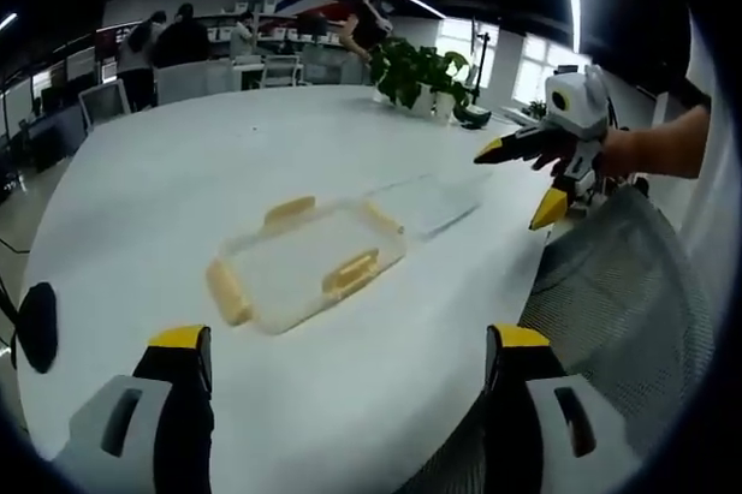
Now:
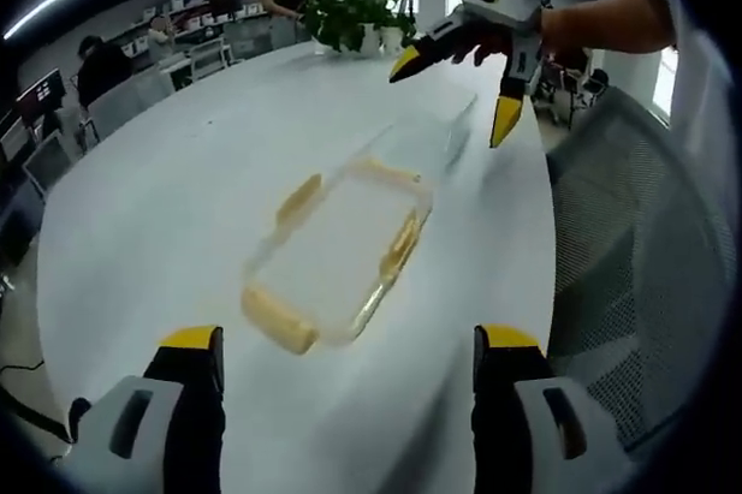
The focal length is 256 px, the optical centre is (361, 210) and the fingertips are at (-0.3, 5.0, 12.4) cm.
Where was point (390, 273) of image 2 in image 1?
[332, 292]
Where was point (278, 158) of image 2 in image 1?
[296, 176]
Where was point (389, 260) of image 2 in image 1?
[333, 280]
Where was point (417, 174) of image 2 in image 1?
[401, 226]
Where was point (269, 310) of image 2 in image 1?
[224, 281]
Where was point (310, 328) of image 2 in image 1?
[245, 307]
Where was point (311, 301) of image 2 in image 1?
[262, 290]
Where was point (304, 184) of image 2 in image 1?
[297, 200]
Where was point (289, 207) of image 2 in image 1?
[278, 212]
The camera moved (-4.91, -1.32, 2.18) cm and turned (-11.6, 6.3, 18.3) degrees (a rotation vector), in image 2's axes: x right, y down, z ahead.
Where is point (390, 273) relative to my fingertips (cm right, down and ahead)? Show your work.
Same point in image 1: (332, 292)
Lens distortion: small
With the camera's turn undone = (332, 292) rotated by (11.6, -6.3, -18.3) degrees = (324, 248)
Parallax in x = 324 - 390 = -66 px
Pixels from centre = 324 - 361 = -37 px
Depth = (focal length * move right - pixels from centre * move ahead) / parallax = (256 * (-4.91) - (-37) * 2.18) / (-66) = (-1256.96 - (-80.66)) / (-66) = -1176.3 / (-66) = 17.8 cm
Right of the camera = (x - centre x) * depth / focal length = (390 - 361) * 17.8 / 256 = 2.0 cm
Down from the camera = (y - centre y) * depth / focal length = (273 - 210) * 17.8 / 256 = 4.4 cm
Offset = (right, down, depth) - fingertips = (2.0, 4.4, 17.8) - (-0.3, 5.0, 12.4) = (2.3, -0.6, 5.4) cm
Would closing now pinch that exact spot? no
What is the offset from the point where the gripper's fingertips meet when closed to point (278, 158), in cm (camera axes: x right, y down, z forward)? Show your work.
Same point in image 1: (296, 176)
Lens distortion: small
With the camera's turn undone = (296, 176) rotated by (11.6, -6.3, -18.3) degrees = (245, 149)
Parallax in x = 245 - 278 = -33 px
Pixels from centre = 245 - 361 = -116 px
Depth = (focal length * move right - pixels from centre * move ahead) / parallax = (256 * (-4.91) - (-116) * 2.18) / (-33) = (-1256.96 - (-252.88)) / (-33) = -1004.08 / (-33) = 30.4 cm
Right of the camera: about -10.4 cm
Down from the camera: about -6.6 cm
Offset = (right, down, depth) - fingertips = (-10.4, -6.6, 30.4) - (-0.3, 5.0, 12.4) = (-10.1, -11.6, 18.0) cm
Would closing now pinch that exact spot? no
